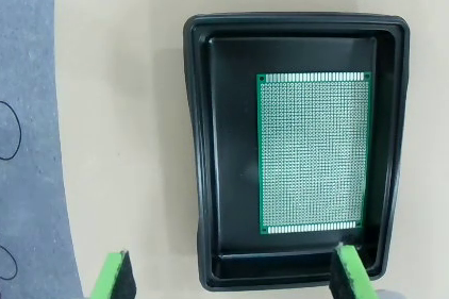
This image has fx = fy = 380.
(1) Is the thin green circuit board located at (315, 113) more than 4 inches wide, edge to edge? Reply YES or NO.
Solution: NO
